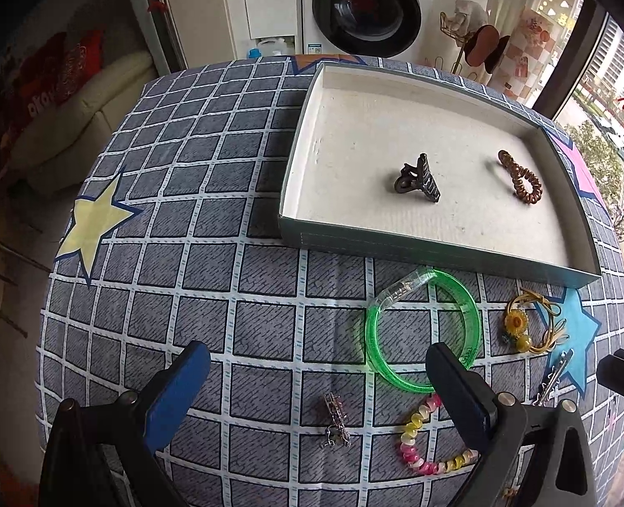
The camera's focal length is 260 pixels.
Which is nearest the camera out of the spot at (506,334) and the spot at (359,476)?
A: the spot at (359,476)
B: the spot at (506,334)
A
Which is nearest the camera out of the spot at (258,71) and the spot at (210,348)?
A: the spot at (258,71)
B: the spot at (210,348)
B
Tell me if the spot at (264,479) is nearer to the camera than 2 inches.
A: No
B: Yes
A
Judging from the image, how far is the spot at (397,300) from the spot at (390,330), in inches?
0.8 inches
